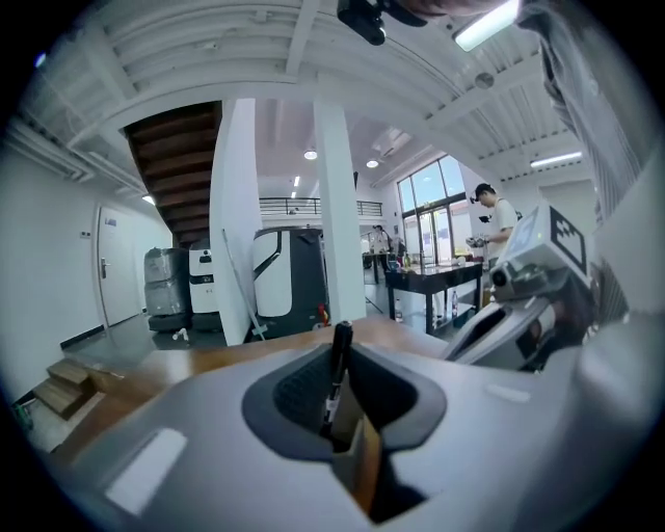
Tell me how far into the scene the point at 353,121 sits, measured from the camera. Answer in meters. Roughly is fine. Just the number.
3.81
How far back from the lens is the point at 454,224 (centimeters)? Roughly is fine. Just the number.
487
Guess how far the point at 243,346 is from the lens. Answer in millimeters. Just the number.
484
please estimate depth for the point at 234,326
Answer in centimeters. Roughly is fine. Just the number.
101
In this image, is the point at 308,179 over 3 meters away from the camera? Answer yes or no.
Yes.
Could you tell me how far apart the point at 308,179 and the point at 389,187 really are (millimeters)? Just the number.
3947
